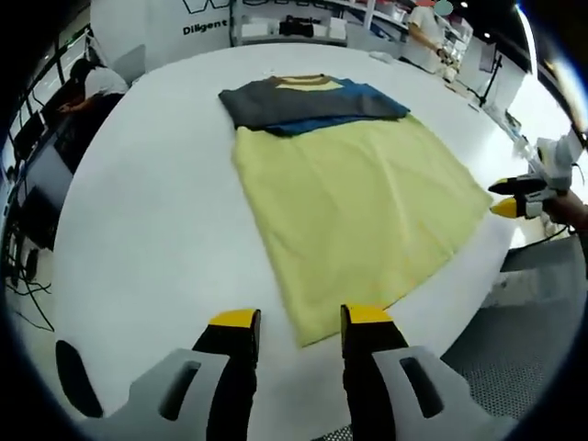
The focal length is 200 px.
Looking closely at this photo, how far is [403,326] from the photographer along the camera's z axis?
0.127m

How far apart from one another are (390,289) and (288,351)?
0.095 m

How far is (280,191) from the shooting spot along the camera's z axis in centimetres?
18.2

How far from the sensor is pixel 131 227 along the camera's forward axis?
14.8cm

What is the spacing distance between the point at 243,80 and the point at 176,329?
45.2cm

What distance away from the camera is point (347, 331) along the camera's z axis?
2.96 inches

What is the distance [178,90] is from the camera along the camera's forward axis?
31.9 centimetres

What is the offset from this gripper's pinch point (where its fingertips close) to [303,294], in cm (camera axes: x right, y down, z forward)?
(0.7, 0.4, 1.3)

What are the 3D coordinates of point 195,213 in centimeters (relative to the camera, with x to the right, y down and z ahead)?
(-9.5, -0.7, 16.3)

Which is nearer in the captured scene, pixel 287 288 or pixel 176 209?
pixel 287 288

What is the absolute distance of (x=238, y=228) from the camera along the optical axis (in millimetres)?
160

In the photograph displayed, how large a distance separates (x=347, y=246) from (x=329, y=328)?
0.068m

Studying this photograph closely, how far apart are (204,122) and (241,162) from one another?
0.121 m

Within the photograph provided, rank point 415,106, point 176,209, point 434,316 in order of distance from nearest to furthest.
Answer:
1. point 434,316
2. point 176,209
3. point 415,106

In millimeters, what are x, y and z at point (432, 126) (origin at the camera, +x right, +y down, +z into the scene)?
(297, -209, 319)

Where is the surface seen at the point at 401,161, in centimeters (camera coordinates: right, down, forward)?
(13.7, -7.9, 22.6)

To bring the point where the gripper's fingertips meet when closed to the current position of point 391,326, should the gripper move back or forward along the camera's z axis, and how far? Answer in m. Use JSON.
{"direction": "back", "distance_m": 0.051}

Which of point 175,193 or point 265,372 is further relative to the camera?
point 175,193

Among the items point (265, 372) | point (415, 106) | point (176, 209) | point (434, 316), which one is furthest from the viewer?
point (415, 106)

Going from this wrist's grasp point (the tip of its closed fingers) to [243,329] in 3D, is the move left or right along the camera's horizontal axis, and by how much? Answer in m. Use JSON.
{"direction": "left", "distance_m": 0.024}

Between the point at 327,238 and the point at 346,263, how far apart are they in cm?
2.6

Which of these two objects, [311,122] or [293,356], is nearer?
[293,356]

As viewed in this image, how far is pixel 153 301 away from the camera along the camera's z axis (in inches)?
4.66

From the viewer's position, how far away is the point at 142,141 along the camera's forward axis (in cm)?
21.7

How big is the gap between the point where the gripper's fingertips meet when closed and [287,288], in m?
0.016

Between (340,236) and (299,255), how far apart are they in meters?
0.040

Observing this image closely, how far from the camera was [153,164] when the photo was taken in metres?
0.192
